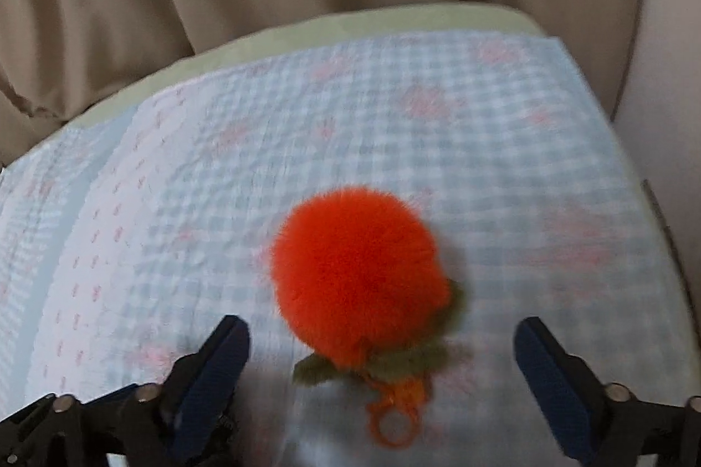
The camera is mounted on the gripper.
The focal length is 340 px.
true width of the orange pompom at column 358, row 279: 7 centimetres
lens-to-orange pompom at column 358, row 279 distance: 13 centimetres
